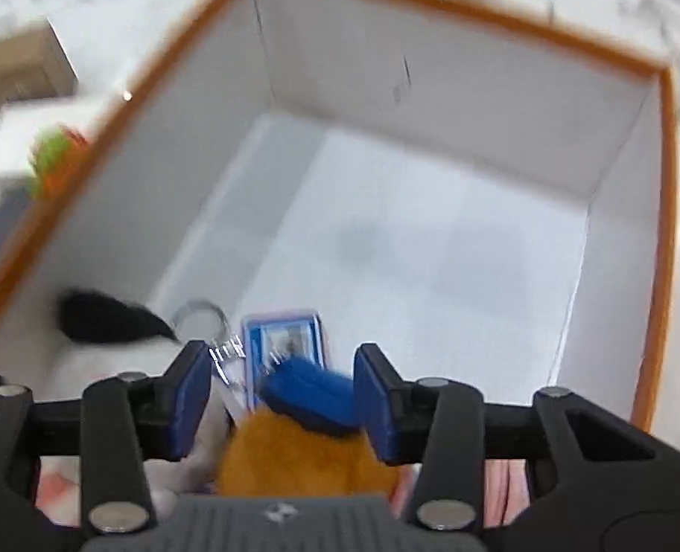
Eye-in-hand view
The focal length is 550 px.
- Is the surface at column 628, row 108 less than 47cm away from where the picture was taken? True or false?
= true
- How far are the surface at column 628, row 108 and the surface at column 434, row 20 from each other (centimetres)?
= 10.5
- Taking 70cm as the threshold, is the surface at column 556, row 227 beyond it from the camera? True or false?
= false
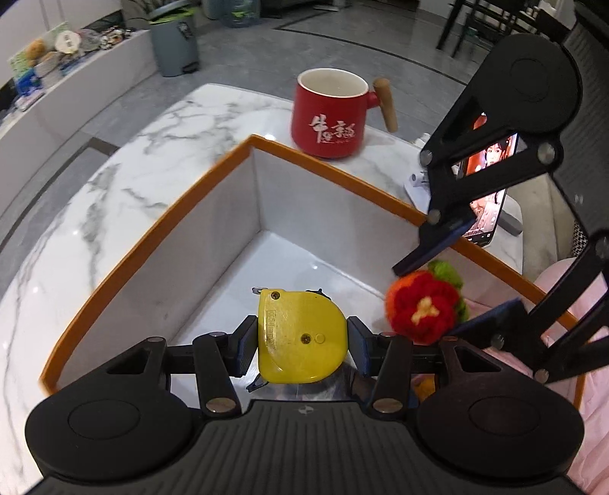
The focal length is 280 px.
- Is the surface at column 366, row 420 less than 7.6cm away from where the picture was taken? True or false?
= true
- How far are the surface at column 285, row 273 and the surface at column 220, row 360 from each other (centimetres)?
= 18.7
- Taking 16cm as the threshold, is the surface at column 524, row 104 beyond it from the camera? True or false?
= false
